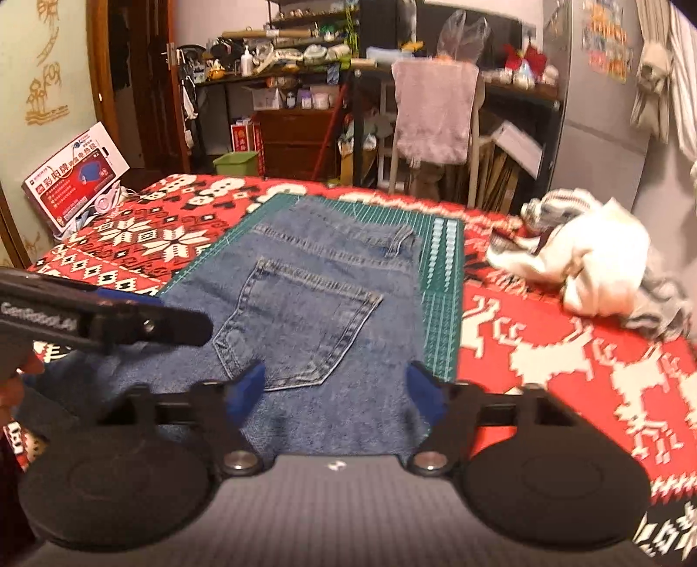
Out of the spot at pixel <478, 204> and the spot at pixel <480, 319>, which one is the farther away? Of the spot at pixel <478, 204> and the spot at pixel <480, 319>, the more distant from the viewpoint is the spot at pixel <478, 204>.
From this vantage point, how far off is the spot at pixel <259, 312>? The estimated depth of the spot at pixel <259, 312> from the camera is 257 millimetres.
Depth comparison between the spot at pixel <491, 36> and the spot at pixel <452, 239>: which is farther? Seen from the camera, of the spot at pixel <491, 36> and the spot at pixel <452, 239> the further one is the spot at pixel <491, 36>.
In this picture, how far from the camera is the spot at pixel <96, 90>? The camera is separated from the spot at pixel <96, 90> by 1134 millimetres.
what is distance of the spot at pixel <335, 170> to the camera Along the camera's viewing axis, the spot at pixel <335, 170> is 1738 millimetres out.
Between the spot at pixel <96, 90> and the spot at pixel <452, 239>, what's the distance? The distance from the spot at pixel <96, 90> to the spot at pixel <452, 239> is 1905 millimetres.
